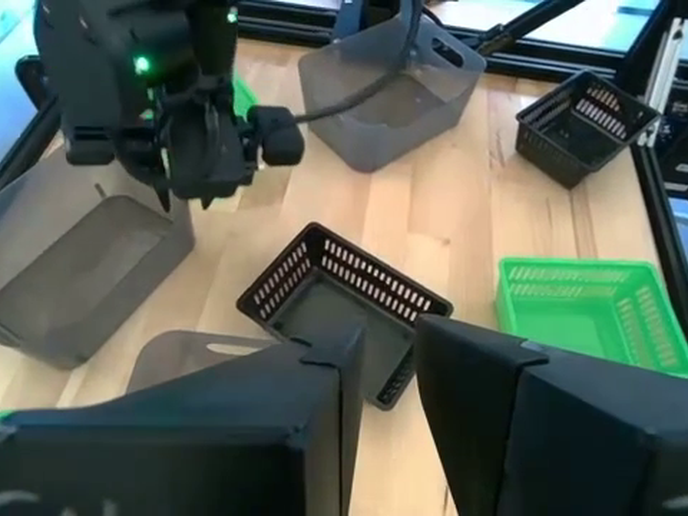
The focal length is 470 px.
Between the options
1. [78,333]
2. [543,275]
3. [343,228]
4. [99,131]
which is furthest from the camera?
[343,228]

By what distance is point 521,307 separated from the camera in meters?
0.474

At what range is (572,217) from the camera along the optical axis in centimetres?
55.6

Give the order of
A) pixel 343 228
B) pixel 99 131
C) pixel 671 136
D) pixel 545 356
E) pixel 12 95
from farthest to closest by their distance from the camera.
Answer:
pixel 12 95 > pixel 671 136 > pixel 343 228 > pixel 99 131 > pixel 545 356

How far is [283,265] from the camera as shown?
0.439 metres

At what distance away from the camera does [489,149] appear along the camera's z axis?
611 mm

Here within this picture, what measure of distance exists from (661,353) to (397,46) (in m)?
0.487

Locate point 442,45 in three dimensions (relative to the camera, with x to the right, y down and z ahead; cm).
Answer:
(13.1, -28.5, 62.0)

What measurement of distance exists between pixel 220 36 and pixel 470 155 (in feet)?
1.274

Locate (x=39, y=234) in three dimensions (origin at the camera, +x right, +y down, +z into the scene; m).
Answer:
(-0.307, -0.024, 0.464)

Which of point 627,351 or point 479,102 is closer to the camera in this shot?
point 627,351

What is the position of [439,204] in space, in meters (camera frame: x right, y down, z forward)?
(0.113, -0.064, 0.553)

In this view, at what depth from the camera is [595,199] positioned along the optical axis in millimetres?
575

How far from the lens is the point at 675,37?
604mm

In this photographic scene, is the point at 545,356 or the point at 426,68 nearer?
the point at 545,356

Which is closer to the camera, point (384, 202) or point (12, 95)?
point (384, 202)

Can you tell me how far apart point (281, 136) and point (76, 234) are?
0.258 metres

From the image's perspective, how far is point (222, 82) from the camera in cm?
33.0

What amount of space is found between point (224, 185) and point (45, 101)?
440 mm

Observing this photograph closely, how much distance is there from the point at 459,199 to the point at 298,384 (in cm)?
52.9

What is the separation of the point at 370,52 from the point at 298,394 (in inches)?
24.57

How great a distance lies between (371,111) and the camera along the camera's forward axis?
0.632m

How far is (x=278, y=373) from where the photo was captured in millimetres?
63
